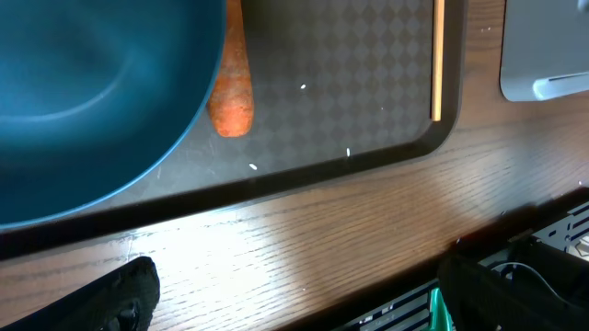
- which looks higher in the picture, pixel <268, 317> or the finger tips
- The finger tips
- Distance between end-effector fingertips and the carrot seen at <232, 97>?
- ~11.6 centimeters
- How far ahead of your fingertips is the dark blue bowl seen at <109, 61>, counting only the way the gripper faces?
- ~10.9 centimeters
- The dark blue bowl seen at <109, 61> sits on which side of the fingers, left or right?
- Left
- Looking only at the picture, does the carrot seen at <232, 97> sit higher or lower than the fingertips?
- Higher
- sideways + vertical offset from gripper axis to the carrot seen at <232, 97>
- Left: 3.8 centimeters, up: 3.2 centimeters
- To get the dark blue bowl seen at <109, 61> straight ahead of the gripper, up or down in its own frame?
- Up
